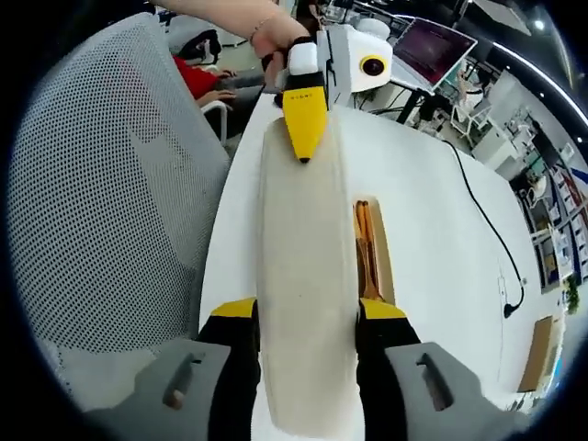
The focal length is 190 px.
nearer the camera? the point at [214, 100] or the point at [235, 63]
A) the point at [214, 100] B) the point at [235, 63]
A
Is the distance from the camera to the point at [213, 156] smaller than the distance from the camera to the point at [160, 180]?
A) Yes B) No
B
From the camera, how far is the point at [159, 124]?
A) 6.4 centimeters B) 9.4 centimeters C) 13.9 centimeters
C
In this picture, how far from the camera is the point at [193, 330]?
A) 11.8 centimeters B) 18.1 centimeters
B
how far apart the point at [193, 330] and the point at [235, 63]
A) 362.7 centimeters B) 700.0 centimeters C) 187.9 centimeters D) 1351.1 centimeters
A
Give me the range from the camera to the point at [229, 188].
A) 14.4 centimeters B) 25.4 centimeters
B
